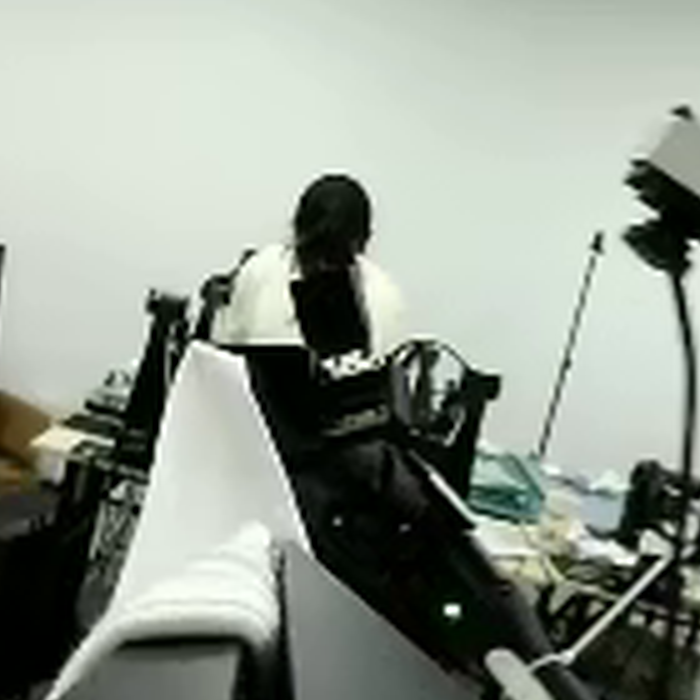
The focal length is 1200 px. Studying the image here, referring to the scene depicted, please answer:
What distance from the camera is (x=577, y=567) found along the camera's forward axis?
290.2 cm

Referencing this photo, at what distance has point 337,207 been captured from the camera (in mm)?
2041

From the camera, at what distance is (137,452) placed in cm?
269.5

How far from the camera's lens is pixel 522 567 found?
276.5 cm

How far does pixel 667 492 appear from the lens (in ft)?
10.46

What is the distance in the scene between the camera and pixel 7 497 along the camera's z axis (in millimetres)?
3038

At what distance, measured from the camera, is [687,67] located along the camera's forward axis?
3482mm
